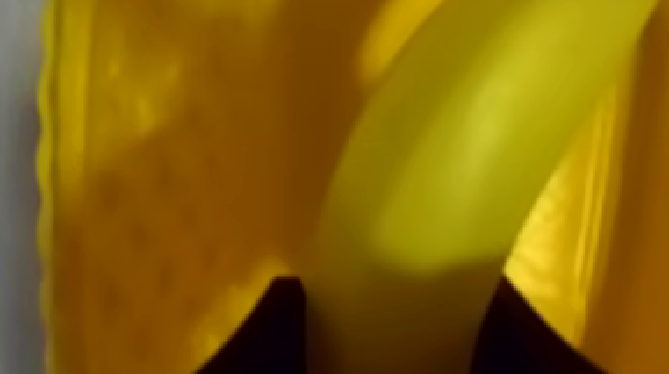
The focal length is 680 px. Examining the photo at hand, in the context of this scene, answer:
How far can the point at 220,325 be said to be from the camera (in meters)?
0.20

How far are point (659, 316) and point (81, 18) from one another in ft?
0.65

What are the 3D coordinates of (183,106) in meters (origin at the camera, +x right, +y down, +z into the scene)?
(-0.040, -0.021, 0.176)

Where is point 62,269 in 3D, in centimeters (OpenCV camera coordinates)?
(-6.1, 1.9, 14.3)

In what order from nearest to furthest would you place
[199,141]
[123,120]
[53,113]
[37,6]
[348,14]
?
[53,113] < [123,120] < [199,141] < [348,14] < [37,6]

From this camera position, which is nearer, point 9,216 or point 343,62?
point 343,62

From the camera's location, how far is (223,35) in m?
0.18

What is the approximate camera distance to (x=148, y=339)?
171mm

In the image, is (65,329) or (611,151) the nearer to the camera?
(65,329)

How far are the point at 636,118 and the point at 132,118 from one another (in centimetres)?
16.3

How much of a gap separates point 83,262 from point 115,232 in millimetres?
13

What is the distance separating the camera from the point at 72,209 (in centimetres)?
14.4

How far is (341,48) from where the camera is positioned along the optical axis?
214 millimetres

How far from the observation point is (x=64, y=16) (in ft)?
0.43

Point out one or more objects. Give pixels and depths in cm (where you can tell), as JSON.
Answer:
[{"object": "banana", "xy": [490, 169]}, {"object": "basket", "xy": [174, 132], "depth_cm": 17.5}]

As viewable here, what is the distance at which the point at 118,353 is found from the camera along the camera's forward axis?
0.532 feet

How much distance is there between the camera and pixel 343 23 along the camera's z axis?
8.33 inches

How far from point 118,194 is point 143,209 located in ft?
0.03
